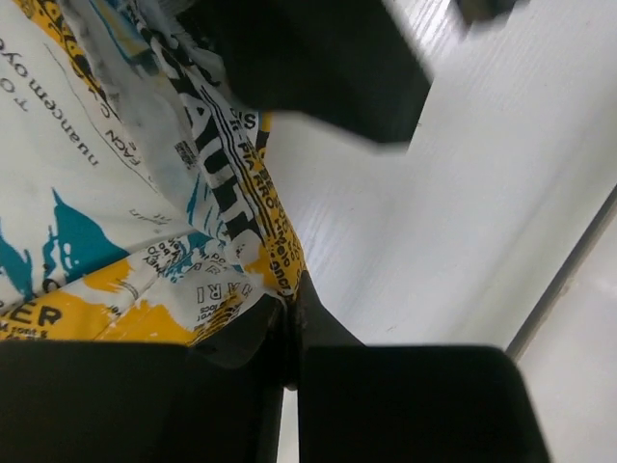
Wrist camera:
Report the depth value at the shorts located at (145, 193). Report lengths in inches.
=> 6.5 in or so.
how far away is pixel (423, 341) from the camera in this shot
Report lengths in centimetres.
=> Close to 30.0 cm.
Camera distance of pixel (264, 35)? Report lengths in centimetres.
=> I'd say 9.7 cm.
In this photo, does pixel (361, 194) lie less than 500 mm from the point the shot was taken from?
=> yes
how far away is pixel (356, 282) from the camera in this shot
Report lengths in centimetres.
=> I'd estimate 26.2 cm.
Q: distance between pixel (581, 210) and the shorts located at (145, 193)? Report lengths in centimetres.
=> Around 33.0 cm.
